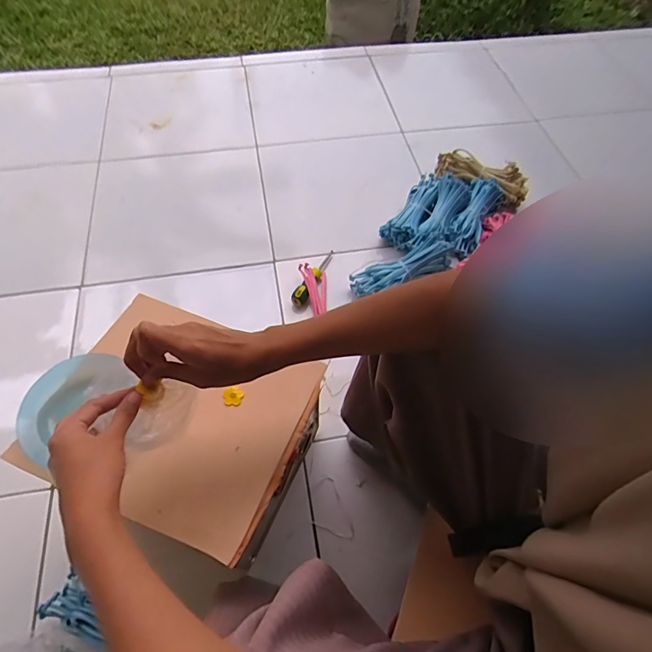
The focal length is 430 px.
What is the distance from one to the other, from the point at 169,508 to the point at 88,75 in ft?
4.29

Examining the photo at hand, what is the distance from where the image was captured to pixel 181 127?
1.33 meters

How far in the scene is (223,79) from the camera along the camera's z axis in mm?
1256

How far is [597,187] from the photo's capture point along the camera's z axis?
1293 millimetres

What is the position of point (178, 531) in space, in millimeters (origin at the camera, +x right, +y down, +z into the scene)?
(-148, 206, 431)

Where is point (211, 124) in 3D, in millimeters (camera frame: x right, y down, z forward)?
(-361, -635, 1356)

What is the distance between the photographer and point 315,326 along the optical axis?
384 mm

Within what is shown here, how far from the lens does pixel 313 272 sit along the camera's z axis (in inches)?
34.21

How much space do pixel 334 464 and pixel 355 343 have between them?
1.244ft

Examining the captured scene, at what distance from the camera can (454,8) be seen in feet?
6.01

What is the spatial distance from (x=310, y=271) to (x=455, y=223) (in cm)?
32.4

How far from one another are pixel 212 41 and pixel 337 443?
5.878 feet

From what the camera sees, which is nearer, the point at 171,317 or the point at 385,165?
the point at 171,317

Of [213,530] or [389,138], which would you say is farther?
[389,138]

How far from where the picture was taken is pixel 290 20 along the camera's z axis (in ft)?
6.23

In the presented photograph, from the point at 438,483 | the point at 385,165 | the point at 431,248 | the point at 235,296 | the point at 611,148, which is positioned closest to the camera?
the point at 438,483

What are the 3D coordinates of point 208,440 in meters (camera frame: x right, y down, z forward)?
(-0.130, 0.126, 0.475)

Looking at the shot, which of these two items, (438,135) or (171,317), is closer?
(171,317)

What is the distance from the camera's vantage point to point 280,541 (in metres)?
0.64

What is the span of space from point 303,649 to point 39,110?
4.907 feet

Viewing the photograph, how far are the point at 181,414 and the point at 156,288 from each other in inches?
23.39

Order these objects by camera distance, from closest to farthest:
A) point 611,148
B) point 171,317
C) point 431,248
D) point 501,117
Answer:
point 171,317 < point 431,248 < point 611,148 < point 501,117

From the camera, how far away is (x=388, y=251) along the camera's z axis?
925 millimetres
